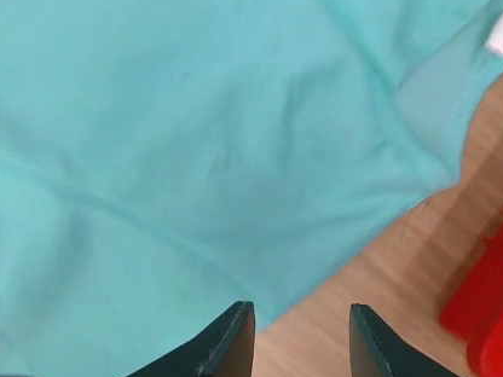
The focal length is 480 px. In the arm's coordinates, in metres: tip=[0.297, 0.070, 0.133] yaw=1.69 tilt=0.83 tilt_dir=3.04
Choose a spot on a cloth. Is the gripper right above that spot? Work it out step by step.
Cloth: at (180, 141)
Spot straight below the gripper: (252, 272)
Gap right in the picture ~ -0.038 m
Gap up in the picture ~ 0.070 m
Picture right, in the arm's axes = (cos(yaw), sin(yaw)) = (cos(1.69), sin(1.69)) = (-0.119, 0.993)
Picture up, in the arm's axes = (-sin(yaw), cos(yaw)) = (-0.993, -0.119)
Move = gap right * picture right + gap up * picture up = -0.038 * (-0.119, 0.993) + 0.070 * (-0.993, -0.119) = (-0.065, -0.046) m
Target = tip + move = (0.297, 0.070) + (-0.065, -0.046) = (0.232, 0.024) m
Distance to move = sqrt((-0.065)**2 + (-0.046)**2) = 0.080 m
Lined up (within 0.02 m)? 0.080 >= 0.02, so no
